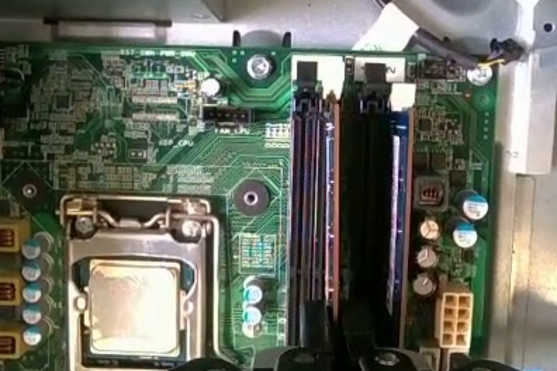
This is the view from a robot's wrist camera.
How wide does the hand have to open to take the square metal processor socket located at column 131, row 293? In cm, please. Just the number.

3.1

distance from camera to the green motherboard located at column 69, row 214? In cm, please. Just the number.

18.5

